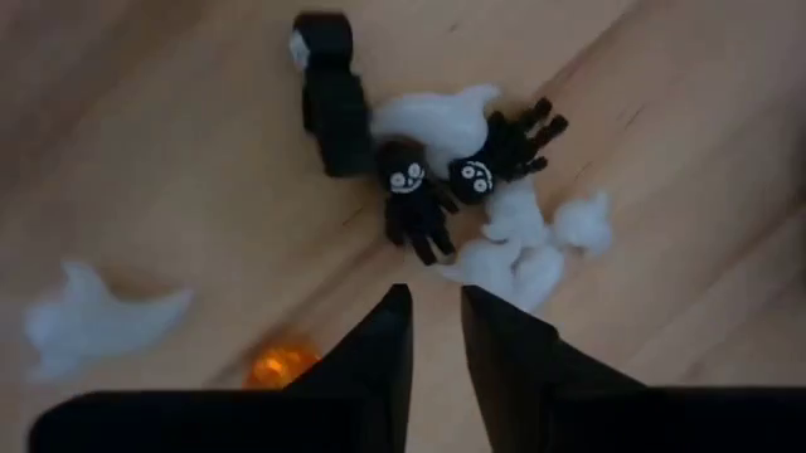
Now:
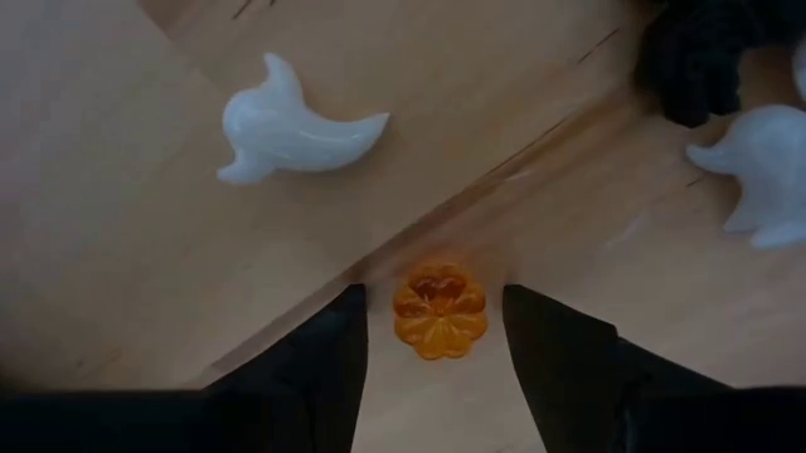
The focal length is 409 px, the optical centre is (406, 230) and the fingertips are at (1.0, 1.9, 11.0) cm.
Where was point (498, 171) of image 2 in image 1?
[299, 308]
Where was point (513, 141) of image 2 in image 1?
[306, 285]
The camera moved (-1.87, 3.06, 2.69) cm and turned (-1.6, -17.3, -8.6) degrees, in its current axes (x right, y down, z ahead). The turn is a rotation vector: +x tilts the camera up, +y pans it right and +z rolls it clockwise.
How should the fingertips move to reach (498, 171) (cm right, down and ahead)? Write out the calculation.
Match in image 1: (299, 308)
Lens distortion: small
Corrected for the turn = (299, 308) rotated by (1.6, 17.3, 8.6) degrees = (415, 287)
Disparity in y = 287 − 171 = 116 px
Pixels from centre = 287 − 230 = 57 px
Depth = (focal length × move down − pixels from centre × move ahead) ÷ disparity = (409 × 3.06 − 57 × 2.69) ÷ 116 = (1251.54 − 153.33) ÷ 116 = 1098.21 ÷ 116 = 9.5 cm
Right of the camera = (x − centre x) × depth ÷ focal length = (498 − 406) × 9.5 ÷ 409 = 2.1 cm
Down from the camera = (y − centre y) × depth ÷ focal length = (171 − 230) × 9.5 ÷ 409 = -1.4 cm
From the fingertips = (right, down, depth) − fingertips = (2.1, -1.4, 9.5) − (1.0, 1.9, 11.0) = (1.1, -3.3, -1.5) cm
Between the fingers? no
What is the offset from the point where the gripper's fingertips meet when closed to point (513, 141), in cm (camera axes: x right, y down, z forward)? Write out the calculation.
Match in image 1: (306, 285)
Lens distortion: small
Corrected for the turn = (306, 285) rotated by (1.6, 17.3, 8.6) degrees = (425, 266)
Disparity in y = 266 − 141 = 125 px
Pixels from centre = 266 − 230 = 36 px
Depth = (focal length × move down − pixels from centre × move ahead) ÷ disparity = (409 × 3.06 − 36 × 2.69) ÷ 125 = (1251.54 − 96.84) ÷ 125 = 1154.7 ÷ 125 = 9.2 cm
Right of the camera = (x − centre x) × depth ÷ focal length = (513 − 406) × 9.2 ÷ 409 = 2.4 cm
Down from the camera = (y − centre y) × depth ÷ focal length = (141 − 230) × 9.2 ÷ 409 = -2.0 cm
From the fingertips = (right, down, depth) − fingertips = (2.4, -2.0, 9.2) − (1.0, 1.9, 11.0) = (1.4, -3.9, -1.8) cm
Between the fingers? no
